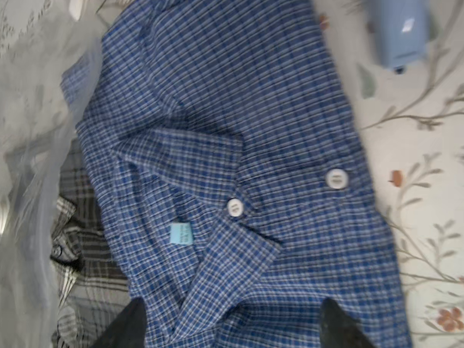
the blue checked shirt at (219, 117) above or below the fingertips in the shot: above
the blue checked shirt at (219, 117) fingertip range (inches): 5.5
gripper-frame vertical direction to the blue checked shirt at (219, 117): up
